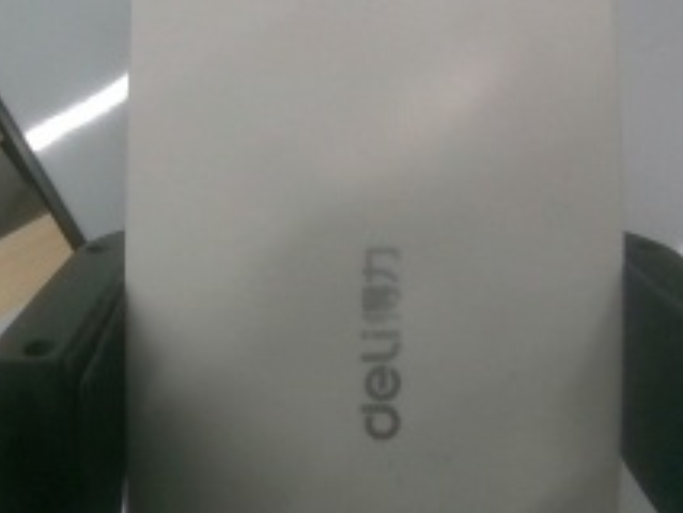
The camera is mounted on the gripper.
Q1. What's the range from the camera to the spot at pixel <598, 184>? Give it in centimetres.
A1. 8.8

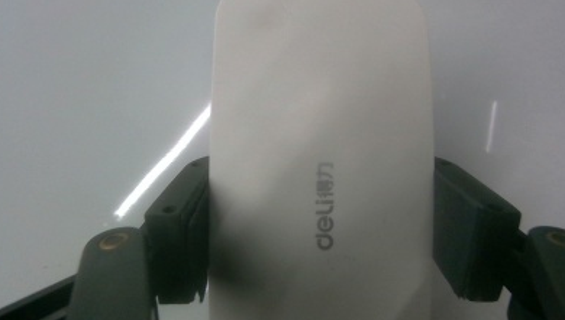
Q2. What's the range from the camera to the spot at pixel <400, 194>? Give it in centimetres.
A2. 8.6

